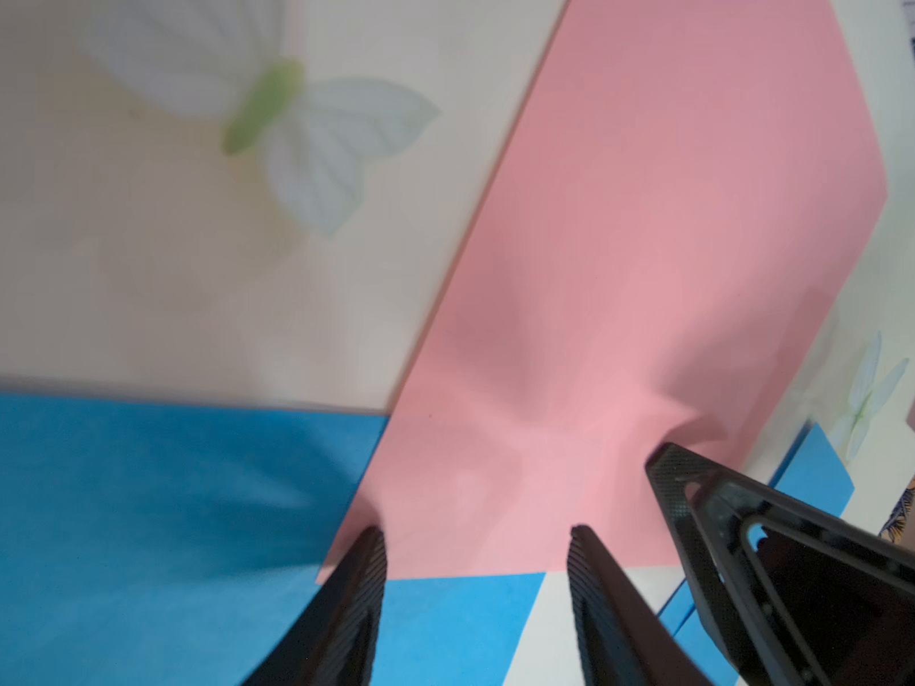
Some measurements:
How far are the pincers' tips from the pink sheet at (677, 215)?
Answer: Approx. 10.0 cm.
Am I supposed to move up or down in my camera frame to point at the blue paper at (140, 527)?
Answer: Up.
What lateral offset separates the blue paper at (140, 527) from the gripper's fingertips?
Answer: Left by 6.3 cm.
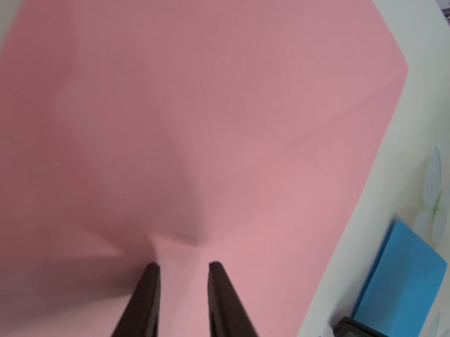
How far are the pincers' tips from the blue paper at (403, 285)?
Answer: Approx. 26.2 cm.
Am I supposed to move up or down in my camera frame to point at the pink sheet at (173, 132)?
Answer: Up.
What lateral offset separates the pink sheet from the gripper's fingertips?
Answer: Left by 0.5 cm.
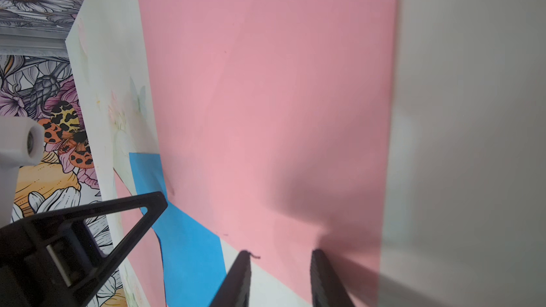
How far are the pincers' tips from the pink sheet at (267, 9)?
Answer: Approx. 9.6 cm.
